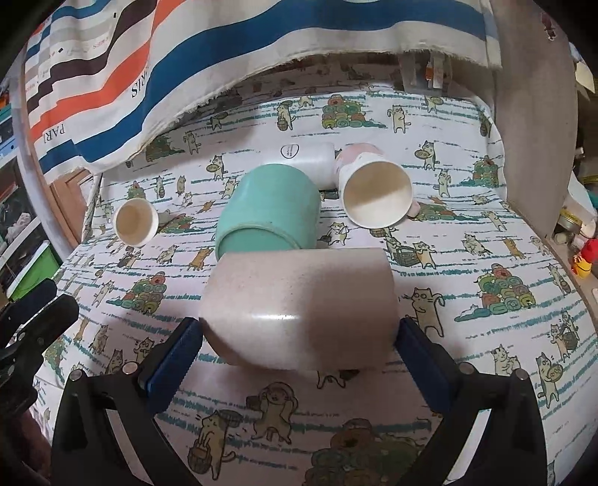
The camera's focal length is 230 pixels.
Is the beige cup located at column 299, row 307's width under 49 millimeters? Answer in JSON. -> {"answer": false}
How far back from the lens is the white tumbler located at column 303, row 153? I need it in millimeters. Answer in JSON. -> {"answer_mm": 306}
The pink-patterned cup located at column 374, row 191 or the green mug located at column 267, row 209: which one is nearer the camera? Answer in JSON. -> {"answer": "green mug"}
